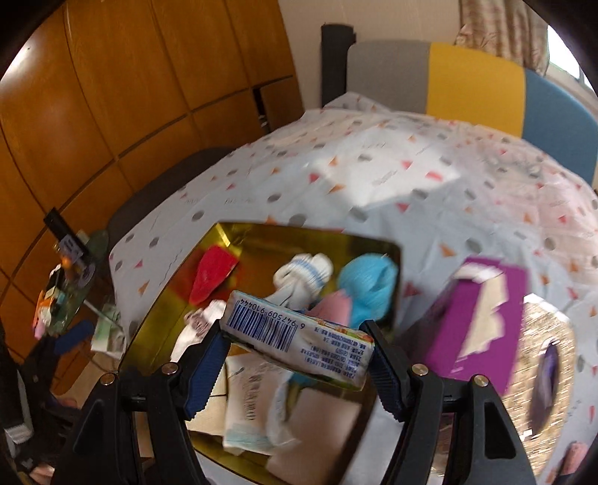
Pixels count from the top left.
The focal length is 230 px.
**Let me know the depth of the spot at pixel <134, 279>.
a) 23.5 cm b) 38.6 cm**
b)

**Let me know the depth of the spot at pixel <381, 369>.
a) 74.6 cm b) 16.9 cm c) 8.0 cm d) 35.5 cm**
c)

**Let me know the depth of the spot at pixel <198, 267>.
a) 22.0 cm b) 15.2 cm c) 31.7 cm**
c)

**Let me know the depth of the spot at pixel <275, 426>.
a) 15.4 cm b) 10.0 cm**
a)

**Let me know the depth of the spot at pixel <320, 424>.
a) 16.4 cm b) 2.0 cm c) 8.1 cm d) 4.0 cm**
a)

